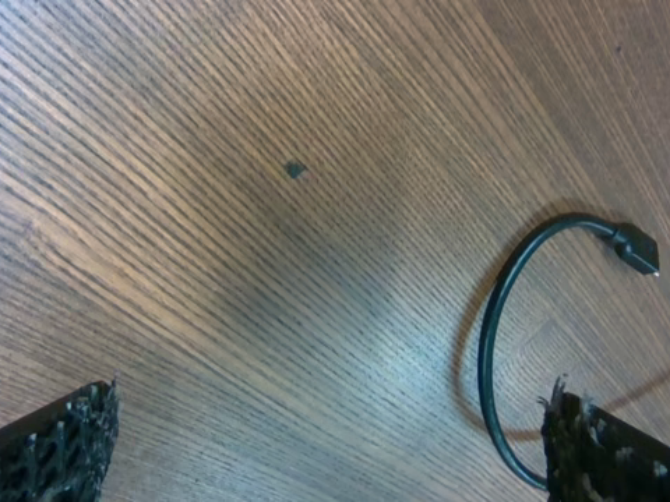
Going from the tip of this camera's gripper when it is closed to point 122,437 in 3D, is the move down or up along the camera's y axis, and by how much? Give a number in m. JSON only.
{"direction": "down", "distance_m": 0.025}

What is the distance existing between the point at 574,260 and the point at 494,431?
8.1 centimetres

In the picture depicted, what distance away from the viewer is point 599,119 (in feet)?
0.538

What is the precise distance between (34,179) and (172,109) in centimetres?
3.8

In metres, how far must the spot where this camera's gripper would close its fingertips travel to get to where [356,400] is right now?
0.079

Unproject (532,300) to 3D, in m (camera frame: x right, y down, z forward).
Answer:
(0.081, 0.020, 0.184)

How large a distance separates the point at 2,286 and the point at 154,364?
0.046 metres

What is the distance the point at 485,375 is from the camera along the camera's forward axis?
0.603ft

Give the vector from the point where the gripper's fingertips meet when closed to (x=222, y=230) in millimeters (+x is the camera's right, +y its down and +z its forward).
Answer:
(-32, -40, 36)

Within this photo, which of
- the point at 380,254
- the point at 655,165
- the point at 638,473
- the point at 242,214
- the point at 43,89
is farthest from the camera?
the point at 655,165

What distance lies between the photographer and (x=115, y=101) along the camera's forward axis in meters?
0.111

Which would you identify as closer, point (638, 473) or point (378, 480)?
point (638, 473)

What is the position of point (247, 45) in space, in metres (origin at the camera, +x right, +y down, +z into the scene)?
(-0.023, -0.053, 0.117)

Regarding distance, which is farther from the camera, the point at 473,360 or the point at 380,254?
the point at 473,360

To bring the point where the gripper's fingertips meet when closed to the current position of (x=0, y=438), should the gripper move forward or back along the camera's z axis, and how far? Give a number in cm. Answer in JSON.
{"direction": "back", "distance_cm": 2.7}

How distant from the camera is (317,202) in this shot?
138mm

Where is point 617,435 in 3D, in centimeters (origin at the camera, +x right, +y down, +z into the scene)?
(4.7, 3.1, 7.4)

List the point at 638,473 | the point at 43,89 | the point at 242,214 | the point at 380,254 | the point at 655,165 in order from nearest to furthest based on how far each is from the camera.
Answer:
1. the point at 638,473
2. the point at 43,89
3. the point at 242,214
4. the point at 380,254
5. the point at 655,165

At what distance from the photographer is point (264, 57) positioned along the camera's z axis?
0.119 m

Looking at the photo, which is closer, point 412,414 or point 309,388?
point 309,388

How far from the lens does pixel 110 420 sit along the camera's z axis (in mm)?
95

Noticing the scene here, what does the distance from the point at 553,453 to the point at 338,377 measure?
0.082 metres

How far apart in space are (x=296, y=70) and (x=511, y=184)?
0.282ft

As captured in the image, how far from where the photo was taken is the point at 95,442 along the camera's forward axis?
88mm

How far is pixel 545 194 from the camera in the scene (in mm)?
167

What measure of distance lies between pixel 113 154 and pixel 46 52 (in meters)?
0.026

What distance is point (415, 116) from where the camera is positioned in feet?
0.457
